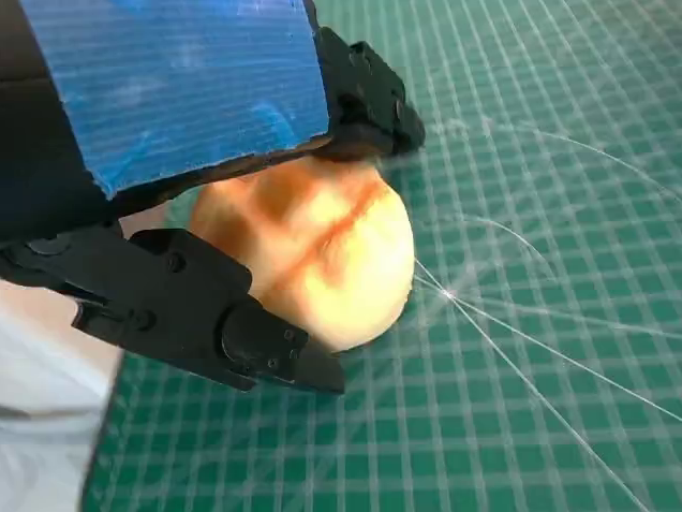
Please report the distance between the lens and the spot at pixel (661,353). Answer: 0.121m
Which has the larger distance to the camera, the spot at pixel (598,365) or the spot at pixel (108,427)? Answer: the spot at pixel (108,427)
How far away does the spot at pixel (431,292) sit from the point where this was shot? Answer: 0.148m
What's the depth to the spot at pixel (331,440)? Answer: 0.128m
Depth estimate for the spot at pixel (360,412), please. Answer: 0.131m
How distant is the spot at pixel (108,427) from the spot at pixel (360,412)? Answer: 0.091m
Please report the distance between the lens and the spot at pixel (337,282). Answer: 0.122m
